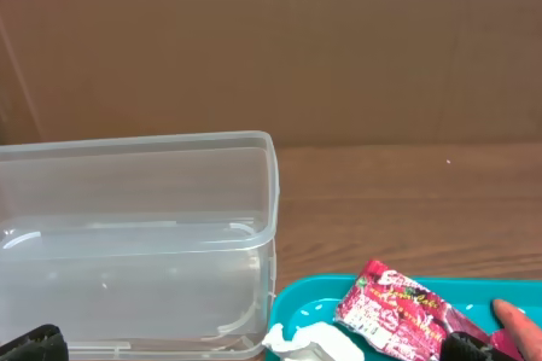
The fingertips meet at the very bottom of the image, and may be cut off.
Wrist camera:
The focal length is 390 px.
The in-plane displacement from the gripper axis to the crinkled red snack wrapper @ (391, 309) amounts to 10.3 centimetres right and 12.4 centimetres down.
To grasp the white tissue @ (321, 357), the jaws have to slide right.
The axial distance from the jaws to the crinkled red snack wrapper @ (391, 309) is 15.8 centimetres.
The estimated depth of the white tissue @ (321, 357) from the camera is 24.6 centimetres.
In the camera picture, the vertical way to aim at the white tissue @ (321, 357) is down.
